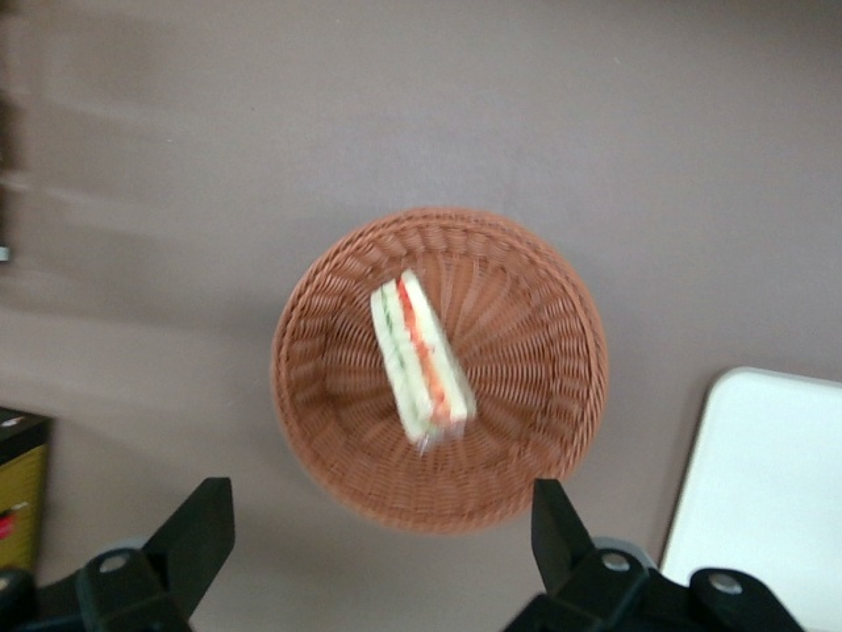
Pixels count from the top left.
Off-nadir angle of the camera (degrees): 8 deg
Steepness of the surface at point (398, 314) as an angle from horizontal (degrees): 51 deg
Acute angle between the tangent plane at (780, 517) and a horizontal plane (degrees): 0 deg
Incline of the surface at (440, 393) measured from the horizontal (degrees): 39 deg
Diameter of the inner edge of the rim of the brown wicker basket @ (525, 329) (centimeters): 27.2 cm
